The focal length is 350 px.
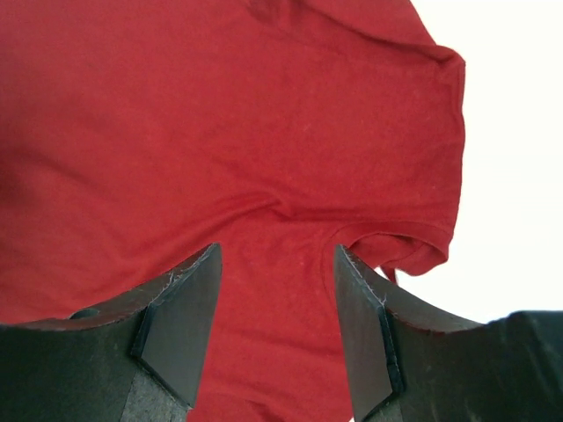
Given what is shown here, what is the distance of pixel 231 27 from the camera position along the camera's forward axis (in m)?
0.351

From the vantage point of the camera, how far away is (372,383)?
0.261 feet

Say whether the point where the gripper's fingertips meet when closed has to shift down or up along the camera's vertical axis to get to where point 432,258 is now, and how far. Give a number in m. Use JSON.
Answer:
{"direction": "down", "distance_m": 0.029}

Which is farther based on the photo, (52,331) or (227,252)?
(227,252)

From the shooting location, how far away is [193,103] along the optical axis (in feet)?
1.211

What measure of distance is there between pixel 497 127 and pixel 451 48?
84mm

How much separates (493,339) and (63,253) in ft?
1.636

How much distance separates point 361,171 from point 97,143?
30.2 centimetres

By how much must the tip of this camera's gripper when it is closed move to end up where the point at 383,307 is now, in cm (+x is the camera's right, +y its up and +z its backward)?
(2.8, -0.5, 6.7)

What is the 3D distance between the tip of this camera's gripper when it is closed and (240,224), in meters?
0.234

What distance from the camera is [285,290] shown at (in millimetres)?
379

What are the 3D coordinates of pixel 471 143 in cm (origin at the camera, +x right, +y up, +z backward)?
(17.2, 6.2, -32.4)

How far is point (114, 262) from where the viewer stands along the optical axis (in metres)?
0.417

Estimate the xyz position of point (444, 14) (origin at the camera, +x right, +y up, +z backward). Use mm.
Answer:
(143, 178, -313)

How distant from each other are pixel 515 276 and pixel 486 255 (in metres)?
0.035

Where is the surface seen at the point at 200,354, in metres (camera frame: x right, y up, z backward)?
(-0.030, -0.049, -0.115)

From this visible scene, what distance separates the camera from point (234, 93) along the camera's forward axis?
360 millimetres

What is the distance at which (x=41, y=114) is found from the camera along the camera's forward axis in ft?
1.329

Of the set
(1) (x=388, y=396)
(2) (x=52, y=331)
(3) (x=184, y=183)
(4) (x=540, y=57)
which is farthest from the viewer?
(3) (x=184, y=183)

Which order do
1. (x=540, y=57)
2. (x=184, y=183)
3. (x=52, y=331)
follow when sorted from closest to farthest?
(x=52, y=331) < (x=540, y=57) < (x=184, y=183)

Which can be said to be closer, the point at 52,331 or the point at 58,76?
the point at 52,331

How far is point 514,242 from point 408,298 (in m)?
0.303

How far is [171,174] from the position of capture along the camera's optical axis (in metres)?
0.385

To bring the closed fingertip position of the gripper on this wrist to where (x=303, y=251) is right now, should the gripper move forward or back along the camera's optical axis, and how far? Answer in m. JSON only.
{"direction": "forward", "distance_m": 0.217}

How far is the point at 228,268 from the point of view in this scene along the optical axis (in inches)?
15.31

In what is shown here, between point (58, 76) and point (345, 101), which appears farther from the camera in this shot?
point (58, 76)

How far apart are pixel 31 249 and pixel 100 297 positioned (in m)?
0.113
